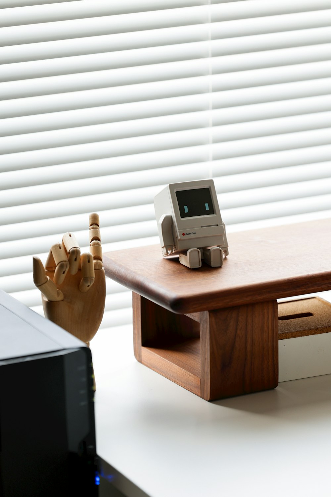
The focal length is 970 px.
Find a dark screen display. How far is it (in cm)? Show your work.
Location: (195, 202)
Endpoints: (177, 200), (212, 203)
Size in pixels = √((212 − 177)² + (203 − 200)²) = 35 px
True size ≈ 3.9 cm
Distance = focal length × true size ÷ size in pixels = 970 × 3.9 ÷ 35 = 108.1 cm
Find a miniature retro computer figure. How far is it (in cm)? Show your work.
Location: (191, 223)
Endpoints: (176, 183), (212, 267)
Size in pixels = √((212 − 176)² + (267 − 183)²) = 91 px
True size ≈ 10.1 cm
Distance = focal length × true size ÷ size in pixels = 970 × 10.1 ÷ 91 = 107.7 cm
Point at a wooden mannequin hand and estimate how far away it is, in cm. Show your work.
Location: (74, 284)
Endpoints: (73, 334), (91, 214)
Size in pixels = √((91 − 73)² + (334 − 214)²) = 121 px
True size ≈ 12.7 cm
Distance = focal length × true size ÷ size in pixels = 970 × 12.7 ÷ 121 = 101.8 cm
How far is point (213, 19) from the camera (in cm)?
129.4
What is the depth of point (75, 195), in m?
1.25
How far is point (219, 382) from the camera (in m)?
1.04
